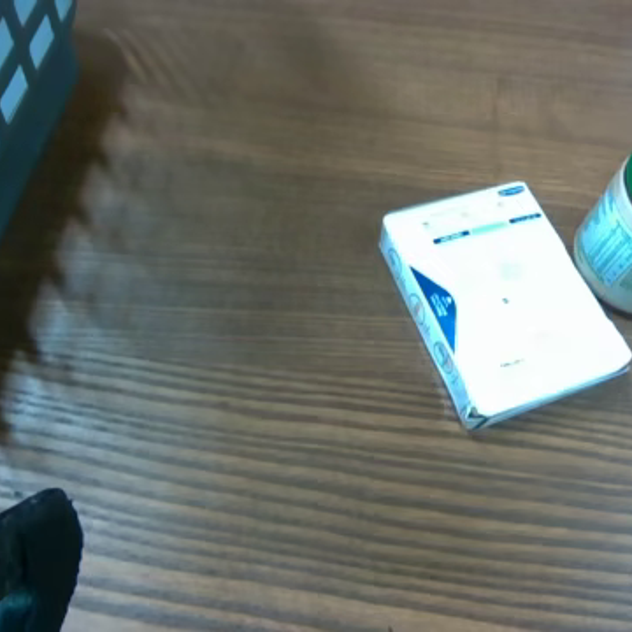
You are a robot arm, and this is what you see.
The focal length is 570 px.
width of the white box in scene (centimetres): 8.1
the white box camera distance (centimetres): 25.4
